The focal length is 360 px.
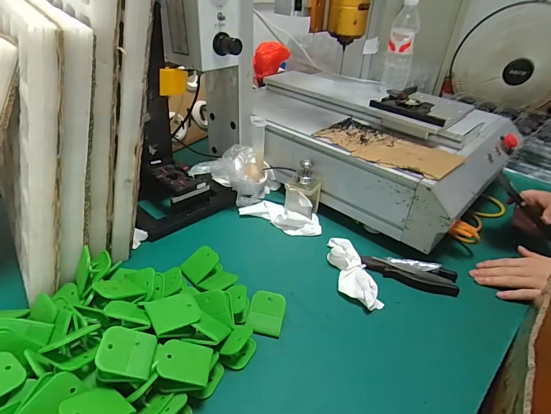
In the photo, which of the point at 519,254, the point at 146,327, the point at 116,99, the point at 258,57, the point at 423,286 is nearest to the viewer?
the point at 146,327

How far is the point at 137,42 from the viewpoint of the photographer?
16.42 inches

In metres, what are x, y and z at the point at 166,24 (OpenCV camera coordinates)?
(-0.187, -0.315, 0.616)

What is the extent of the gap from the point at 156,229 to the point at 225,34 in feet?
1.161

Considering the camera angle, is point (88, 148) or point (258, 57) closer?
point (88, 148)

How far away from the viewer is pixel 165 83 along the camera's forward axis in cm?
66.3

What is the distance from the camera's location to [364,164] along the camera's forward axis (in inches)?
23.73

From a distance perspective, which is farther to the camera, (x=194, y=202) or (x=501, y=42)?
(x=501, y=42)

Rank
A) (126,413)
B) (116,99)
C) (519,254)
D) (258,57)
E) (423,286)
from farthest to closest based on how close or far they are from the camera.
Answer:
(258,57)
(519,254)
(423,286)
(116,99)
(126,413)

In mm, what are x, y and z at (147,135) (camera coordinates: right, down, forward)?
(-247, -138, 693)

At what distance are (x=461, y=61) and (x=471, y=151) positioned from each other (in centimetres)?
89.4

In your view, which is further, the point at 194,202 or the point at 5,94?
the point at 194,202

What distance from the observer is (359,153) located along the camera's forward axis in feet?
2.035

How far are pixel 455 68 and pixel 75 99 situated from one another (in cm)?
139.2

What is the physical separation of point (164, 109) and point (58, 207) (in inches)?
12.71

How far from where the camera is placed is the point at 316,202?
0.693 m

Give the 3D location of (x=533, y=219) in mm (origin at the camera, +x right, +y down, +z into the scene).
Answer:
(443, 22, 614)

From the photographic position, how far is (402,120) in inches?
26.29

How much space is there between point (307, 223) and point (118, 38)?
417 mm

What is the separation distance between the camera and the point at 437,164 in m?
0.582

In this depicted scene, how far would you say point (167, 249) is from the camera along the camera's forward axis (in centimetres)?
59.4

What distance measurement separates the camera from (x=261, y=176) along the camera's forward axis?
73.1cm

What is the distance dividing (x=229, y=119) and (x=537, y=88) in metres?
1.147
